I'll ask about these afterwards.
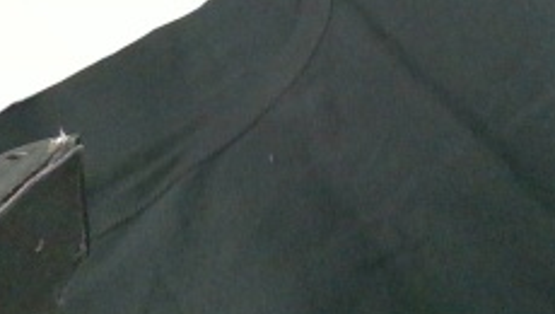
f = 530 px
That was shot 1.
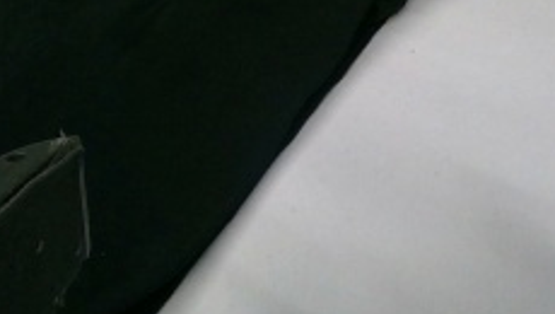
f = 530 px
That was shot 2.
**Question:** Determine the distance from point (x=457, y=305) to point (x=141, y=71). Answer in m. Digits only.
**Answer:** 0.156

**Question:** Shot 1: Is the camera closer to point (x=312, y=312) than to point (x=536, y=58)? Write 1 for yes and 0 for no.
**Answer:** 1

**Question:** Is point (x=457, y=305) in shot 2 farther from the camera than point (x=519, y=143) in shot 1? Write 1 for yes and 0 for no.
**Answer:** 0

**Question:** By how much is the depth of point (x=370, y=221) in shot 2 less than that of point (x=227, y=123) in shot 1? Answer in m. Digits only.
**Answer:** 0.087

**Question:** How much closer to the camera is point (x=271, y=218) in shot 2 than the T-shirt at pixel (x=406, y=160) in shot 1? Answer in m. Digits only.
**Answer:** 0.050

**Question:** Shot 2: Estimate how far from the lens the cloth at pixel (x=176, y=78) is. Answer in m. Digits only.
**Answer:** 0.221

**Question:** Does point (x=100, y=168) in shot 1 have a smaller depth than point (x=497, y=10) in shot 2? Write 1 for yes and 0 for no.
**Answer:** 0

